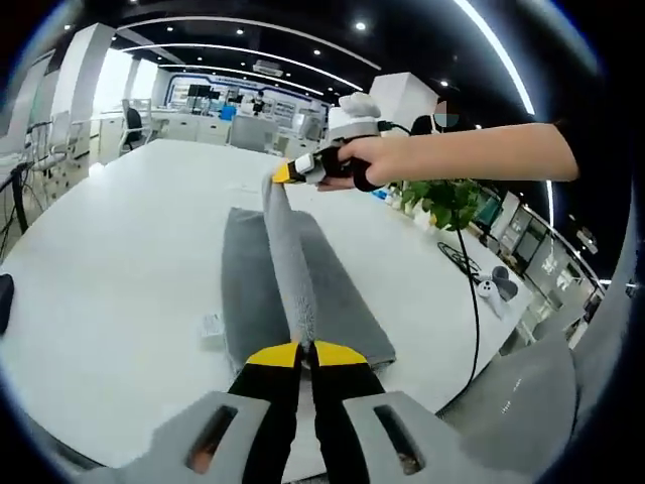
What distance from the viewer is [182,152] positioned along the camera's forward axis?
2.159ft

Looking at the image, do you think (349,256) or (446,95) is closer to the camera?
(349,256)

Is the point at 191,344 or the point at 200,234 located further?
the point at 200,234

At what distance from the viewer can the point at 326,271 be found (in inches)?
12.50

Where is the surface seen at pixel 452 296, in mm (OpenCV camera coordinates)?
(330, 124, 432)

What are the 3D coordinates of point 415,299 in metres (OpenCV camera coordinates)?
(0.191, 0.104, 0.370)

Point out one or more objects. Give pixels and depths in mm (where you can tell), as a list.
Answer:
- white table (131,262)
- grey towel (334,292): 282 mm
- potted plant (443,199): 705 mm
- small white tag (211,328): 190 mm
- cable (474,298)

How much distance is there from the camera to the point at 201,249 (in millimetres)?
282

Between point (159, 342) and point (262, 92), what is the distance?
6.87 metres

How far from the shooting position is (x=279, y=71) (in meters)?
4.69

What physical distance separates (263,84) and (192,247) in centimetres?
681.4

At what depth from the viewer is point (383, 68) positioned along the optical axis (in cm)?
300.8

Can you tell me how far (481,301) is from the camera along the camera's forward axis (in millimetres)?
476

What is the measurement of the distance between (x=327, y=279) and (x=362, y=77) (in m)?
5.50

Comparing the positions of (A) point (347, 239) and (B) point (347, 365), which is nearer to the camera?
(B) point (347, 365)

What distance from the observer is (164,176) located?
0.44 meters

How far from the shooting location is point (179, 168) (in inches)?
20.32

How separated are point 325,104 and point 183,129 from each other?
504.8cm
